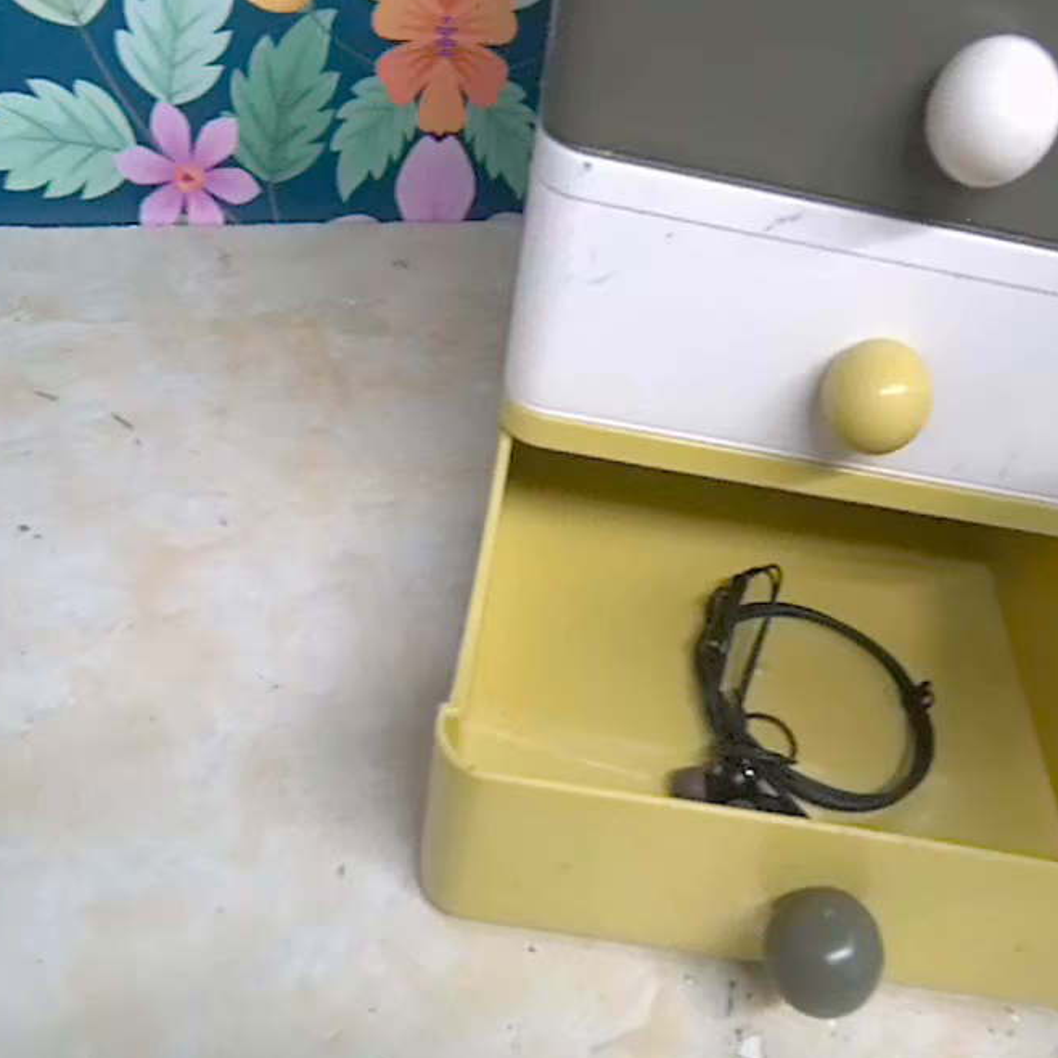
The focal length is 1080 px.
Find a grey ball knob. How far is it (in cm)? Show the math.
Pixel: (828, 955)
Edge pixels: (766, 953), (883, 953)
Size in pixels = 883 - 766 = 117 px
True size ~ 2.7 cm
Depth = focal length * true size / size in pixels = 1080 * 2.7 / 117 = 24.9 cm
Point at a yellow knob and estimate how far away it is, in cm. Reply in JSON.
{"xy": [870, 380], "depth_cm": 28.2}
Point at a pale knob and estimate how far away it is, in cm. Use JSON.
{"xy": [999, 98], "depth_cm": 23.2}
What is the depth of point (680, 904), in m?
0.27
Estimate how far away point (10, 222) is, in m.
0.50
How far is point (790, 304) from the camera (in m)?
0.28
